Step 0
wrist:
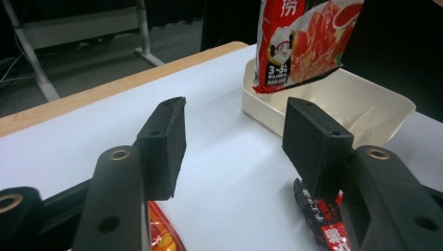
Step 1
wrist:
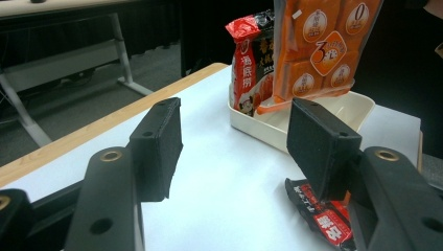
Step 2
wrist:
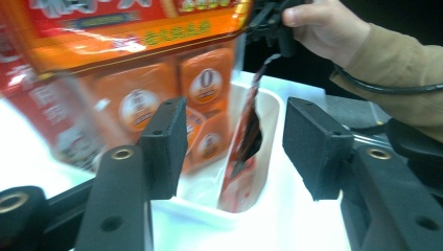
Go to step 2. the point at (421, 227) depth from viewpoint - 1.9 in.
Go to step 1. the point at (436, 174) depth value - 49.7 in.
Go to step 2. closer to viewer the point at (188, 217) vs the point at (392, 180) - The point at (392, 180).
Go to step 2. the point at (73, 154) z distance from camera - 9.0 in.
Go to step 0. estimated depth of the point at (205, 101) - 17.4 in.
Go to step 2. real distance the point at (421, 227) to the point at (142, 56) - 7.2 in.
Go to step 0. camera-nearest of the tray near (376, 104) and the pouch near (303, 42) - The pouch.
